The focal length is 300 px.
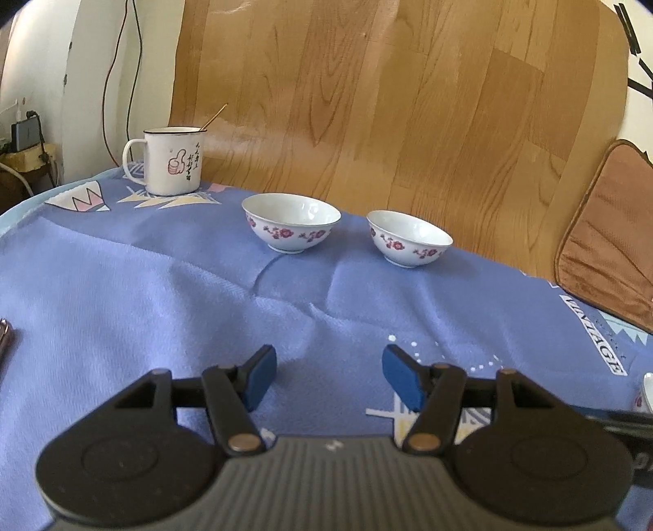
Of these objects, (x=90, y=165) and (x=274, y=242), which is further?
(x=90, y=165)

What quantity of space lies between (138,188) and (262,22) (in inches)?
12.17

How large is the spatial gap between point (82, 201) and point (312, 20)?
0.398 m

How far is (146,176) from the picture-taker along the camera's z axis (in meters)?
0.330

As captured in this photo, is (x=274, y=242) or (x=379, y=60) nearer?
(x=274, y=242)

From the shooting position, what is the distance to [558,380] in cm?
19.5

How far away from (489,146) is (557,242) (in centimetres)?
20.8

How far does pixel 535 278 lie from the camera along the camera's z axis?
1.266 ft

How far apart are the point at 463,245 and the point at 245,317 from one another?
1.133ft

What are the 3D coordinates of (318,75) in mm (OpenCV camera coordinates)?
(-22, -300, 374)

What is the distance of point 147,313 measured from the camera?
0.548ft

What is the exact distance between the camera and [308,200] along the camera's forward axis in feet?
1.010

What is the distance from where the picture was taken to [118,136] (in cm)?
44.1

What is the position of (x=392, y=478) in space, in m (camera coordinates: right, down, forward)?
(0.011, 0.038, 0.049)

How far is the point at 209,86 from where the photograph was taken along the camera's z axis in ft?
1.308

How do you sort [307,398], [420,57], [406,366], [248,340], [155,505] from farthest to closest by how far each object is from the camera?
[420,57], [248,340], [307,398], [406,366], [155,505]

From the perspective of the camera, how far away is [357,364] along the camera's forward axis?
179 mm

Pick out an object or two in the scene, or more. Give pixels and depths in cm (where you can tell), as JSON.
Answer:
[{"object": "white enamel mug", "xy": [172, 161], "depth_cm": 32.4}, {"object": "brown cushion", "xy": [608, 241]}]
